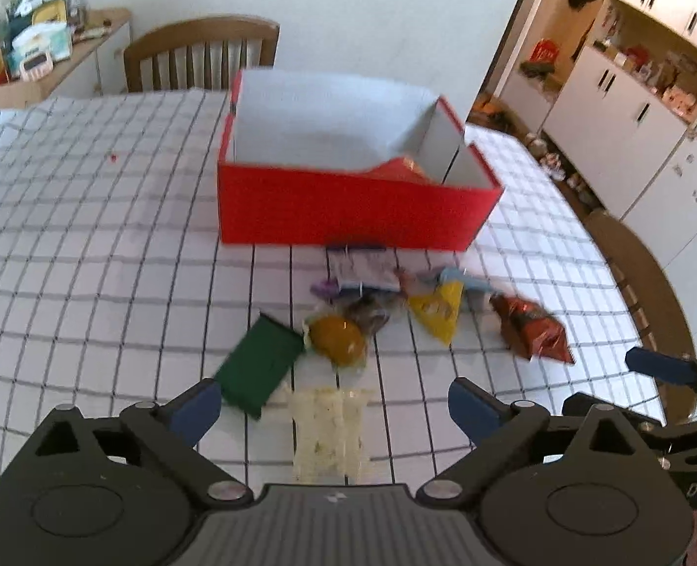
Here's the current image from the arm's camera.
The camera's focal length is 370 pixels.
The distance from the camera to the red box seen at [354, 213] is 34.8 cm.
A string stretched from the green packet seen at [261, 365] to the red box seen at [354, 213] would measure 16.5 cm.
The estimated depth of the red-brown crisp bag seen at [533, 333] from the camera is 32.5 cm.
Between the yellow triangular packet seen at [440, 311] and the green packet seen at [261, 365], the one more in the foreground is the green packet.
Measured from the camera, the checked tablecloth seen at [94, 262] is 31.6 cm away.
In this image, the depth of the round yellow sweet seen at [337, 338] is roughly 29.9 cm.
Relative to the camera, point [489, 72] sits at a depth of 272.8 cm.
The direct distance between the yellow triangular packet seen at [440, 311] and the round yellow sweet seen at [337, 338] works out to 10.7 cm.
